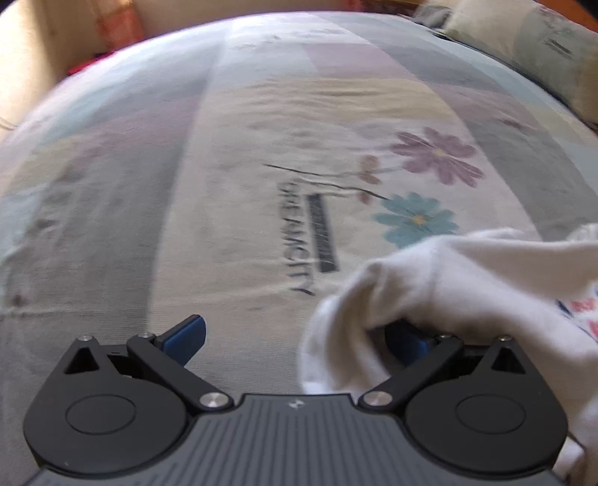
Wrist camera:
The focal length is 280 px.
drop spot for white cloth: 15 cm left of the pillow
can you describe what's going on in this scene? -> a dark gripper with blue pads is over a bed with a patterned cover in grey, cream and pastel colours. one of its jaws is at a piece of white fabric on the right. there's a pillow at the far end of the bed and something red in the background on the left.
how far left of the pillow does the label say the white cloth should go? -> the label says it should go 15 cm left of the pillow.
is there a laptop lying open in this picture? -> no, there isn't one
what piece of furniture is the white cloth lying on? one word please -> bed
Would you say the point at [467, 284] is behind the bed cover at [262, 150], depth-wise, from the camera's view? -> No
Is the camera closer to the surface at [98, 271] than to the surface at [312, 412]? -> No
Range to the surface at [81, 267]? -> Roughly 8 in
